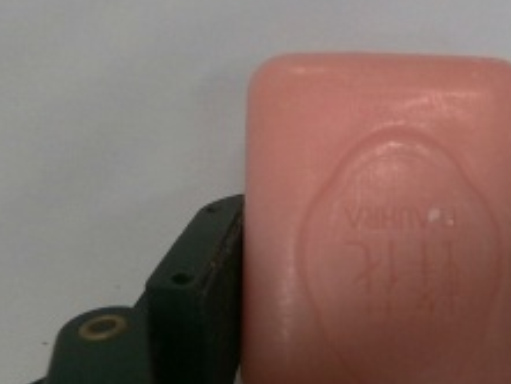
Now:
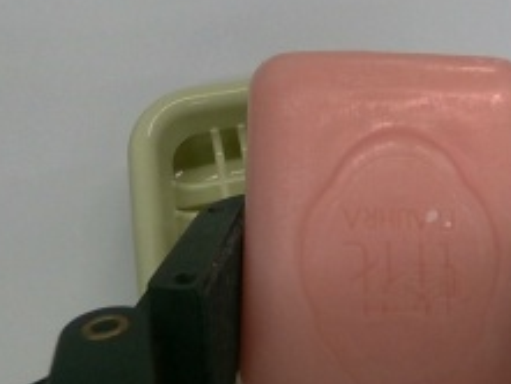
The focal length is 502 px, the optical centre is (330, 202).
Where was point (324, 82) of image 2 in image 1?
moved
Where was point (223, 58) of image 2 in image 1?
out of view
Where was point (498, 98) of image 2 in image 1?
moved
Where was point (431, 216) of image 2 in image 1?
moved
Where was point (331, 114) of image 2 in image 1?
moved
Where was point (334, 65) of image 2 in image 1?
moved
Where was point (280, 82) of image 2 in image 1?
moved
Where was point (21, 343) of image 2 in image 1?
out of view
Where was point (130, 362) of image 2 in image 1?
on the gripper
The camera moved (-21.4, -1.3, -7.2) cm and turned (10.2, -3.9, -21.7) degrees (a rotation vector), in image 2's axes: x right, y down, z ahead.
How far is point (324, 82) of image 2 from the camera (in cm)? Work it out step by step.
In image 1: it moved, so can't triangulate
Estimated depth ≈ 8.3 cm
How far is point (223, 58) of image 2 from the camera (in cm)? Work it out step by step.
In image 1: out of view, so can't triangulate
Estimated depth ≈ 19.6 cm
